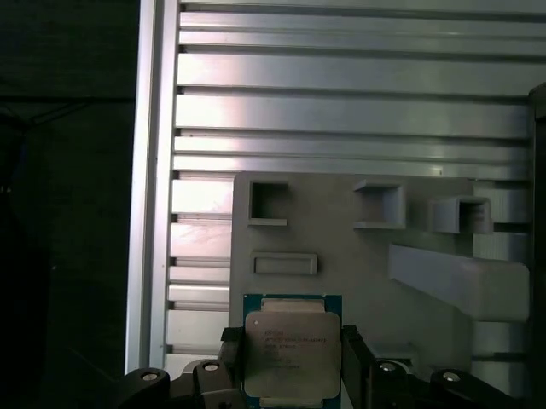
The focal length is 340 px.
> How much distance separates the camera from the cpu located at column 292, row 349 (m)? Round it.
0.15 m.
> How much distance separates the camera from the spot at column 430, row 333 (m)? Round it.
0.30 m.
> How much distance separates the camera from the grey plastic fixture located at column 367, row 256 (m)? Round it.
0.30 m.
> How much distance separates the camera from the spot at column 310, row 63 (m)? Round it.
0.32 m.
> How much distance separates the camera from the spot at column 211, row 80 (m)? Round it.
0.32 m.
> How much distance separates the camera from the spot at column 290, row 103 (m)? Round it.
0.32 m.
